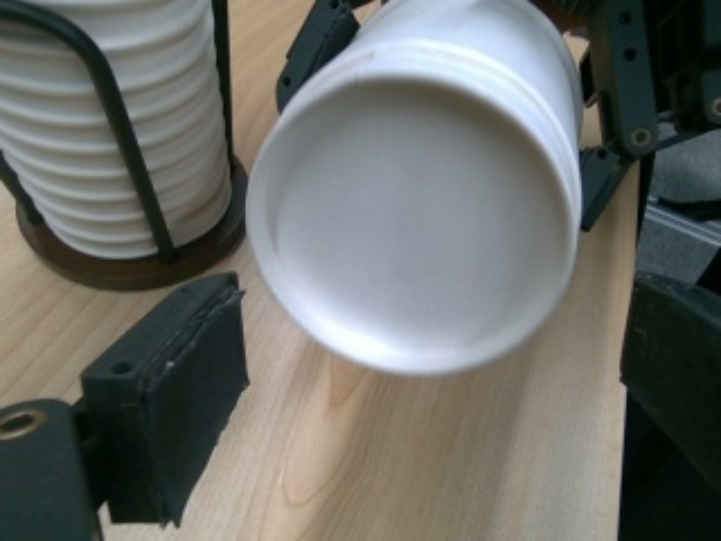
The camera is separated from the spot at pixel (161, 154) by 189 mm.
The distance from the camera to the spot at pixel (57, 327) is 215 mm.
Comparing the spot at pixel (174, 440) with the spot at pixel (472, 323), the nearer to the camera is the spot at pixel (174, 440).
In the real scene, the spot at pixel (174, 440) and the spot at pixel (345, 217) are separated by 48 mm, point to point.
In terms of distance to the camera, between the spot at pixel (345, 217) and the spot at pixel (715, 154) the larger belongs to the spot at pixel (715, 154).
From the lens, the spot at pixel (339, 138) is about 86 mm away.
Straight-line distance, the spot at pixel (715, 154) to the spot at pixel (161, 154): 1571 mm.
